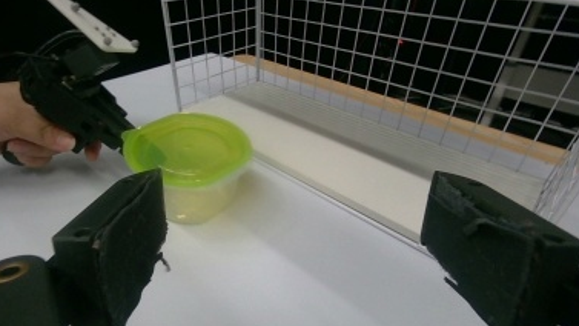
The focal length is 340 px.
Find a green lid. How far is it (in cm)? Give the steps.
Location: (189, 143)
Edges: (123, 149), (251, 149)
Size in pixels = 251 − 123 = 128 px
Actual size ≈ 11.6 cm
Distance from the camera = focal length × actual size / size in pixels = 340 × 11.6 / 128 = 30.8 cm
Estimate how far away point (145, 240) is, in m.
0.08
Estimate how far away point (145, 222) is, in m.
0.08
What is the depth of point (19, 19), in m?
0.62
